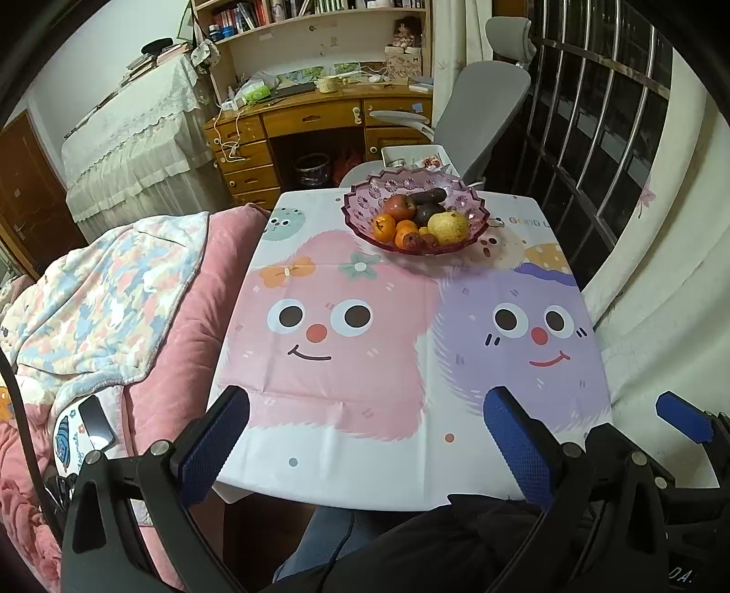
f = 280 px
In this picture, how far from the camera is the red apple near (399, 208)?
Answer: about 503 millimetres
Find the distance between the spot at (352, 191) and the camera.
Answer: about 527 millimetres
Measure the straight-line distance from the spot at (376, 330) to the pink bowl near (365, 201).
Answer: about 276 millimetres
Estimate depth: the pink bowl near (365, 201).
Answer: about 542 millimetres
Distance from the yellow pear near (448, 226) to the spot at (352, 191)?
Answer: about 214 millimetres
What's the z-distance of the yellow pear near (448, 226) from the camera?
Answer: about 429 millimetres
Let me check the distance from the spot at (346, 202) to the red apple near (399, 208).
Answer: about 101 millimetres
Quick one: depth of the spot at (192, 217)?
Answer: about 875 millimetres
